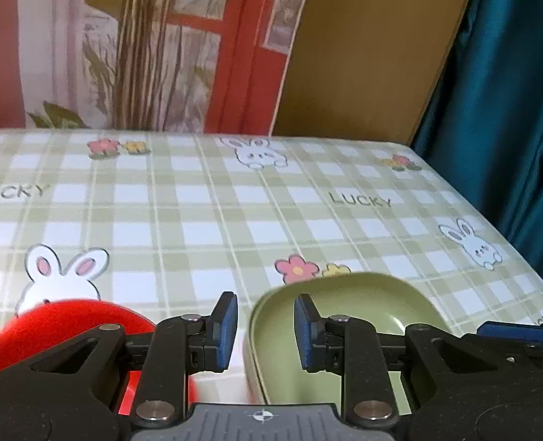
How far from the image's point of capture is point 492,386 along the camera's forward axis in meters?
0.06

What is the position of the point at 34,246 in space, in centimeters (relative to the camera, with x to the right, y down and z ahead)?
(-20.0, 2.5, 26.7)

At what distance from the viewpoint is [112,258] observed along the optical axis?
0.29m

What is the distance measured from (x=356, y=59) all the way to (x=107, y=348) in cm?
52.8

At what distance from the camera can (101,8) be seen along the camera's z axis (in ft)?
1.21

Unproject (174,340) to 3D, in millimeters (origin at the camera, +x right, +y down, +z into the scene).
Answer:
(-24, 30, 86)

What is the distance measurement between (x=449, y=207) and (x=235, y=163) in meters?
0.32

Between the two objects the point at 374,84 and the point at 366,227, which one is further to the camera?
the point at 374,84

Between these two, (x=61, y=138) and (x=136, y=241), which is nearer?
(x=136, y=241)

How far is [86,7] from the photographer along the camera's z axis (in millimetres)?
358

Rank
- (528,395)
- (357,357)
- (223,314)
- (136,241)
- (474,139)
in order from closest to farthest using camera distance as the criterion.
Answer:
(528,395)
(357,357)
(223,314)
(136,241)
(474,139)

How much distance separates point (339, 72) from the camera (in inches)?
20.30

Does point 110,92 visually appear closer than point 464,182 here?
Yes

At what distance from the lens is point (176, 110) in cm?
51.2

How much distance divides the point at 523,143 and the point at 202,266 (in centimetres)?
57.2

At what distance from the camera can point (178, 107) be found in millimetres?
511

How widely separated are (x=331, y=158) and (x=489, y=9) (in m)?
0.38

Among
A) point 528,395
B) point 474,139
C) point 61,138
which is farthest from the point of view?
point 474,139

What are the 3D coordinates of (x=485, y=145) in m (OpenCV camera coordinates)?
(0.376, -0.125, 0.559)

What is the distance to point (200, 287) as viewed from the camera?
0.949 ft

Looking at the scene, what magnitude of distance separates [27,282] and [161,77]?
343 mm

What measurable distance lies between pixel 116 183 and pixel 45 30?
0.23 meters

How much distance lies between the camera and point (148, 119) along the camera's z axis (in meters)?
0.50
